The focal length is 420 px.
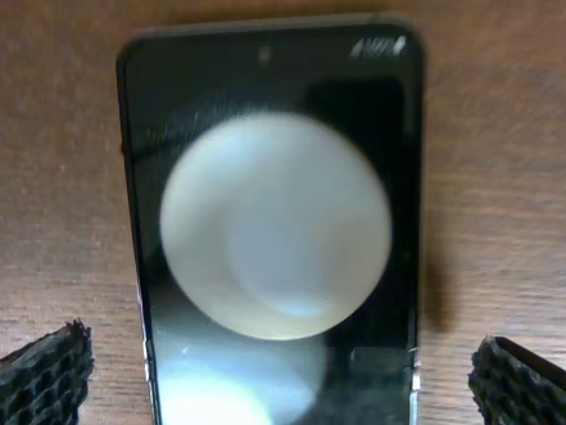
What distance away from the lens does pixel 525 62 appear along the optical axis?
9.5 cm

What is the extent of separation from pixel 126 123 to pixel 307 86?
0.150 ft

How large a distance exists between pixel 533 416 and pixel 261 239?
6.7 centimetres

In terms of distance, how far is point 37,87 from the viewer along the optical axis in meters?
0.111

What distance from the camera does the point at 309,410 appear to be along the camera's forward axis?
11.1cm

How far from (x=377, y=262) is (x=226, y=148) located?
0.046 metres

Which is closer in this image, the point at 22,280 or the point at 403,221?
the point at 403,221

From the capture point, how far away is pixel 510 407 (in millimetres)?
86

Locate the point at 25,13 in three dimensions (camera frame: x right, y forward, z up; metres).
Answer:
(-0.067, 0.108, 0.052)

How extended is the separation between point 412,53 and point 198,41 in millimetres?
50

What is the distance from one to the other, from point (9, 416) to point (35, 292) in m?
0.059

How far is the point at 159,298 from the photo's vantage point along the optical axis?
11.0 centimetres

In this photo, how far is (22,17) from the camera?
10.8 cm

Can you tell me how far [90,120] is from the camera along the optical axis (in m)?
0.111

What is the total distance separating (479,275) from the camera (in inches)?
4.13

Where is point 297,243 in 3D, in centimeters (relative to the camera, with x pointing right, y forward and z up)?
(0.3, 10.1, -0.7)

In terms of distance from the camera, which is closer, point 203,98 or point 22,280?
point 203,98

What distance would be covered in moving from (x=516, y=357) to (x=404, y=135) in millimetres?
53

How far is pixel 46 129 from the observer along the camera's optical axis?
4.43 inches

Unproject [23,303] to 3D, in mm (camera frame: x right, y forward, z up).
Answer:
(-76, 123, -27)
